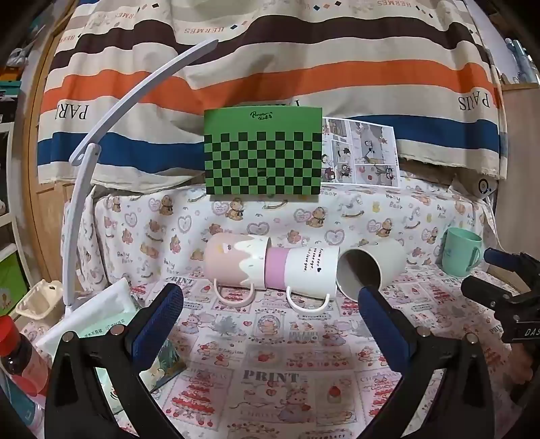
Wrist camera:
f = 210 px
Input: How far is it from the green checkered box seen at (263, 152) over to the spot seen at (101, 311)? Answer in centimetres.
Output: 27.4 cm
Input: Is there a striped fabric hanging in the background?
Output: Yes, a striped fabric hangs across the back.
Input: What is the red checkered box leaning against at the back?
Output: The checkered box is green, not red
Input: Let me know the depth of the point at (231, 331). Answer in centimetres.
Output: 21.9 cm
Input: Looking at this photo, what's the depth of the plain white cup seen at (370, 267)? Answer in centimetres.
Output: 31.8 cm
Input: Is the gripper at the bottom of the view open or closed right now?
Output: It's open
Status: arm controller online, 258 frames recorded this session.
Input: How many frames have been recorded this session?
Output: 258 frames
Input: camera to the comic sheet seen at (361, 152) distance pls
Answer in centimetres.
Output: 39.6 cm
